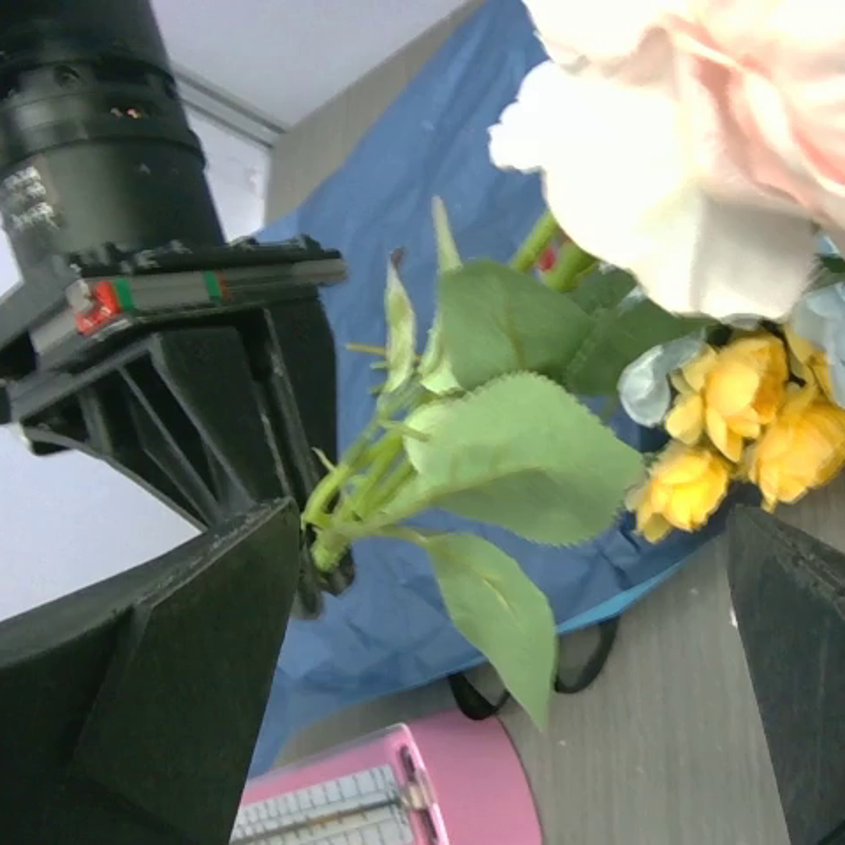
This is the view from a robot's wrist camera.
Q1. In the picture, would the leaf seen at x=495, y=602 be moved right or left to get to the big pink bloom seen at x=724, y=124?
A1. right

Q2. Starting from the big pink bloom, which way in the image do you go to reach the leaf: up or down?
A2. down

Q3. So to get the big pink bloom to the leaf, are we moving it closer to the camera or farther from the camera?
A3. farther

